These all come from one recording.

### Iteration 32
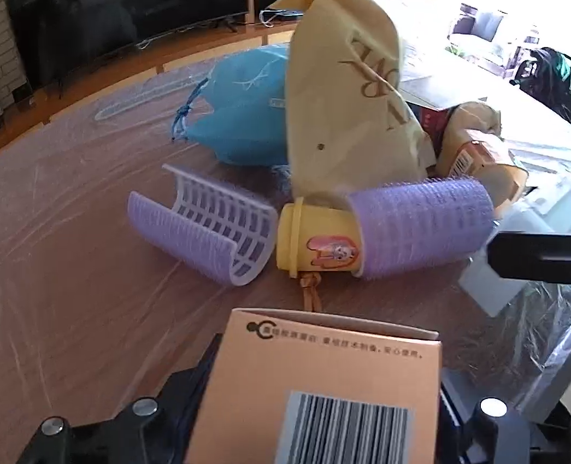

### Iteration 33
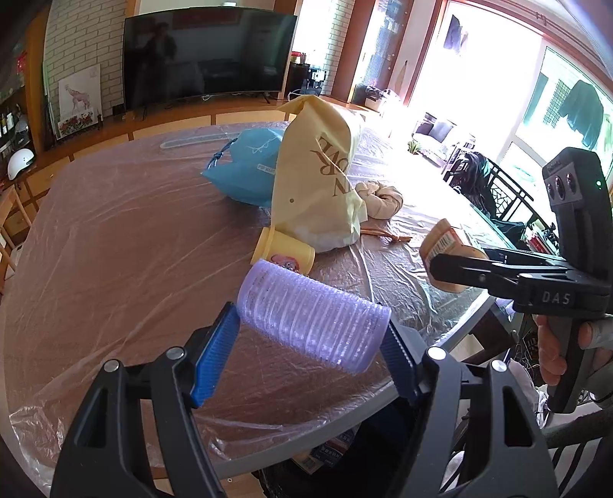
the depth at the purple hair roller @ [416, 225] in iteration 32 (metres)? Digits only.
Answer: 0.134
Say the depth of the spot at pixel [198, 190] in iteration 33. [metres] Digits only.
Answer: 0.227
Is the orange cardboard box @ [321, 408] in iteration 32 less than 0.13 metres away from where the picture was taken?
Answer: Yes
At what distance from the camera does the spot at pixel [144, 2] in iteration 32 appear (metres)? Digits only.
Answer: 1.249
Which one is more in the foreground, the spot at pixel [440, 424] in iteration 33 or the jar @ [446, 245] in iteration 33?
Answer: spot at pixel [440, 424] in iteration 33
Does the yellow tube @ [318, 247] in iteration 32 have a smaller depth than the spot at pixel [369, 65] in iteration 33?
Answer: Yes
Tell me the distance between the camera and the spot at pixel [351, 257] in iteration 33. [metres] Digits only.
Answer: 0.206
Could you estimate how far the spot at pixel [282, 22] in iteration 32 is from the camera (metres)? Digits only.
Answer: 1.628
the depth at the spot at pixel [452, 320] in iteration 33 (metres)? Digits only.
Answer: 0.180
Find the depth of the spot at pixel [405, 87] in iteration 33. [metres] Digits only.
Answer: 1.876
